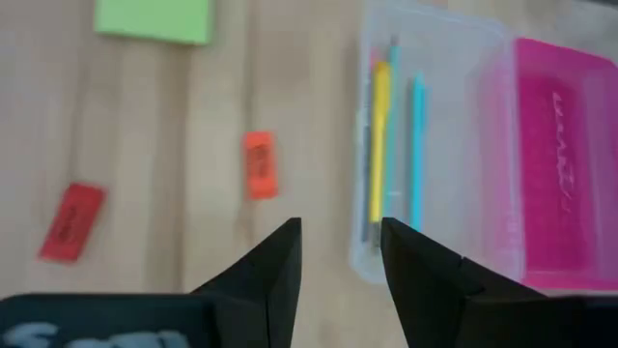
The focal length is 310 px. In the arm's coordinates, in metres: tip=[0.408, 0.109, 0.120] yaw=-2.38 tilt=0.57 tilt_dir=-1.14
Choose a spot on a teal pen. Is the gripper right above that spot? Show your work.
Teal pen: at (393, 51)
Going straight down, the gripper lands at: (288, 228)
Offset right in the picture ≈ 0.092 m
Offset up in the picture ≈ 0.156 m
Picture right, in the arm's axes = (cos(yaw), sin(yaw)) = (cos(-2.38), sin(-2.38)) = (-0.724, -0.690)
Picture up, in the arm's axes = (-sin(yaw), cos(yaw)) = (0.690, -0.724)
Move = offset right × picture right + offset up × picture up = 0.092 × (-0.724, -0.690) + 0.156 × (0.690, -0.724) = (0.041, -0.176) m
New position = tip + move = (0.408, 0.109) + (0.041, -0.176) = (0.449, -0.067) m
Length of the move = √(0.041² + (-0.176)²) = 0.181 m
Lined up (within 0.02 m)? 0.181 ≥ 0.02, so no
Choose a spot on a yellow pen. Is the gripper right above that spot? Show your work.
Yellow pen: at (382, 68)
Going straight down, the gripper lands at: (288, 228)
Offset right in the picture ≈ 0.077 m
Offset up in the picture ≈ 0.133 m
Picture right, in the arm's axes = (cos(yaw), sin(yaw)) = (cos(-2.38), sin(-2.38)) = (-0.724, -0.690)
Picture up, in the arm's axes = (-sin(yaw), cos(yaw)) = (0.690, -0.724)
Move = offset right × picture right + offset up × picture up = 0.077 × (-0.724, -0.690) + 0.133 × (0.690, -0.724) = (0.036, -0.149) m
New position = tip + move = (0.408, 0.109) + (0.036, -0.149) = (0.444, -0.040) m
Length of the move = √(0.036² + (-0.149)²) = 0.153 m
Lined up (within 0.02 m)? 0.153 ≥ 0.02, so no
